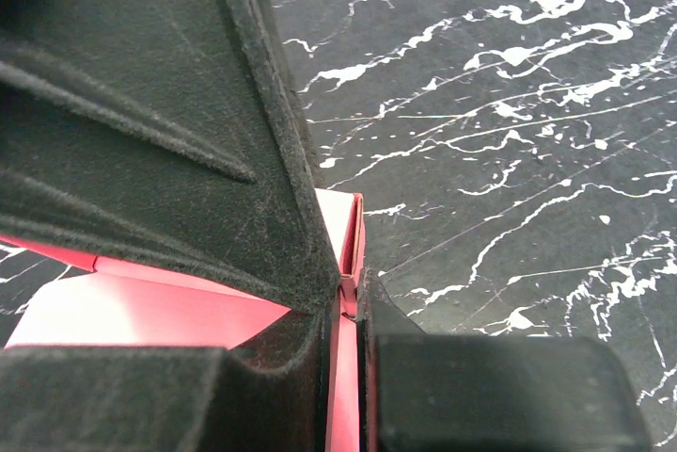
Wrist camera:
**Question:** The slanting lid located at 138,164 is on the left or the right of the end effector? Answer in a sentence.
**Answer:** To line up with the slanting lid located at 138,164, the gripper must shift left.

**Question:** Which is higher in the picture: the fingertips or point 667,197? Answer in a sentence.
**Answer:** Point 667,197 is higher in the picture.

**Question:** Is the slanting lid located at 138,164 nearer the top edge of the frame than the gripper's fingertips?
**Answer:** Yes.

